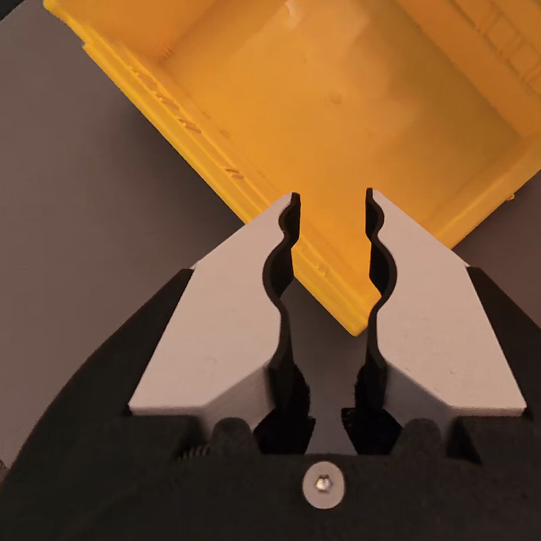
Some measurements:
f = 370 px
In this image, the depth of the grey table @ (x=15, y=193) is roughly 38.0 centimeters.
Measured from the camera, the spot at pixel (x=534, y=136) is 24.0 centimeters away.
The camera depth at the spot at pixel (x=265, y=45) is 30.2 centimeters.
The 3D distance between the grey table @ (x=15, y=193) and the spot at pixel (x=106, y=192) comes to 8.7 centimeters.
The range from the camera to the spot at pixel (x=474, y=163) is 27.9 centimeters.
The spot at pixel (x=539, y=313) lies at roughly 29.0 centimeters from the camera.
The spot at pixel (x=245, y=369) has a depth from the camera of 7.4 centimeters.
